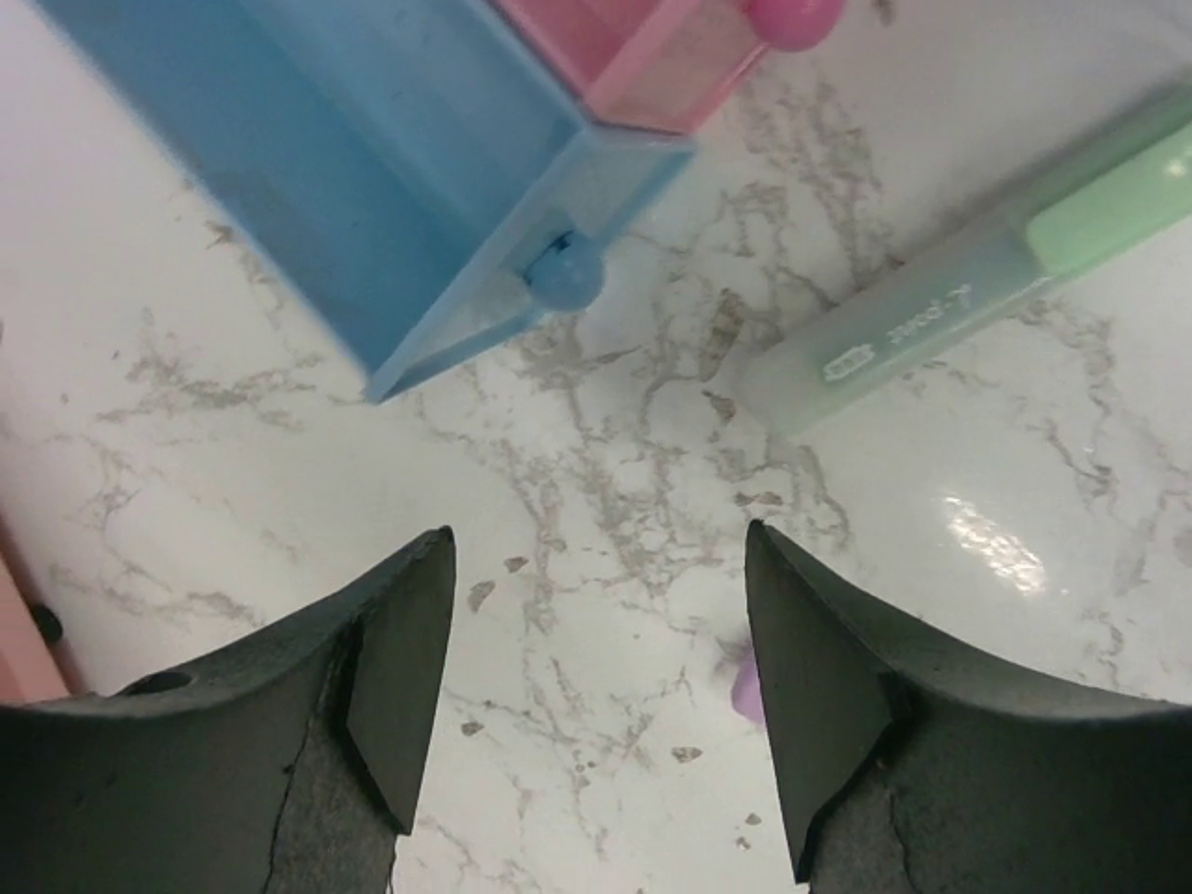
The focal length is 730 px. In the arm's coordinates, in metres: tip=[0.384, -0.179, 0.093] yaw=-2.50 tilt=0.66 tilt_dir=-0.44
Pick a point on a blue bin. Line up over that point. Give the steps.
Blue bin: at (395, 149)
Where the gripper would land: (690, 439)
Gap right in the picture ≈ -0.086 m
Gap up in the picture ≈ 0.083 m
Picture right, in the arm's axes = (cos(yaw), sin(yaw)) = (cos(-2.50), sin(-2.50)) = (-0.801, -0.598)
Picture up, in the arm's axes = (-sin(yaw), cos(yaw)) = (0.598, -0.801)
Move = gap right × picture right + gap up × picture up = -0.086 × (-0.801, -0.598) + 0.083 × (0.598, -0.801) = (0.119, -0.015) m
New position = tip + move = (0.384, -0.179) + (0.119, -0.015) = (0.503, -0.194) m
Length of the move = √(0.119² + (-0.015)²) = 0.120 m
Lined up before the move (within 0.02 m)? 0.120 ≥ 0.02, so no
